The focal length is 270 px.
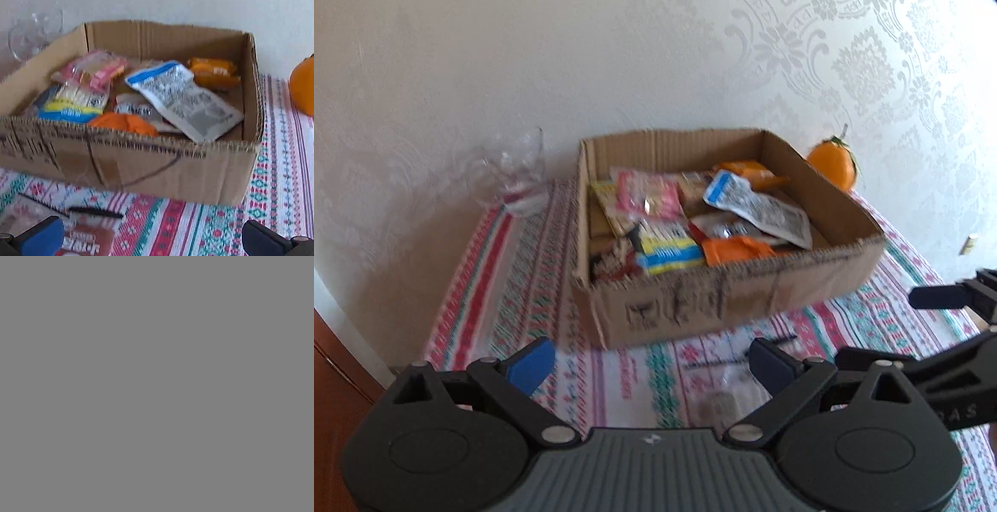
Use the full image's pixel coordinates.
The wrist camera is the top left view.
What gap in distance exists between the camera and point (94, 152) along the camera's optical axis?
0.657 ft

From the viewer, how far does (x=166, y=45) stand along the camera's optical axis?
1.298ft

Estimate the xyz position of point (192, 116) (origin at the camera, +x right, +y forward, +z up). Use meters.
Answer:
(0.035, 0.272, 0.012)

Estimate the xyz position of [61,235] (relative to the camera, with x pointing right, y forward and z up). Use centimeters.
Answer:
(-4.4, 11.6, -4.8)

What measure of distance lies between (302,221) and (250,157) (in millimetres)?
93

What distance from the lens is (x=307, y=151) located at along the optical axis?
27.7 cm

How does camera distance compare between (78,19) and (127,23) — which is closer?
(127,23)

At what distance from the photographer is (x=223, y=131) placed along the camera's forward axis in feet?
0.873

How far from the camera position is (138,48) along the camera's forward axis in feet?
1.344

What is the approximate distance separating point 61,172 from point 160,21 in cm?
29.8

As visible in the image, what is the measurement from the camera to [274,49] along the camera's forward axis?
0.394 m

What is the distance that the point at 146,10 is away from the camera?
0.419 metres

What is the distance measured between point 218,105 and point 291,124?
0.351 ft

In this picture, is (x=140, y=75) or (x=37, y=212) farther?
(x=140, y=75)

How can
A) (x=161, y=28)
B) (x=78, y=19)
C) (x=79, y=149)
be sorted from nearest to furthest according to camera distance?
(x=79, y=149) < (x=161, y=28) < (x=78, y=19)

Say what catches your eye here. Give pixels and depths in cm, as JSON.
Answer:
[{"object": "patterned tablecloth", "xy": [293, 179], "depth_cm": 24.5}, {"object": "white-and-blue pouch", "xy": [186, 97], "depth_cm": 28.9}]

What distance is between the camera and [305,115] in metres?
0.338

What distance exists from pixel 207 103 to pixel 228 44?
0.428 feet
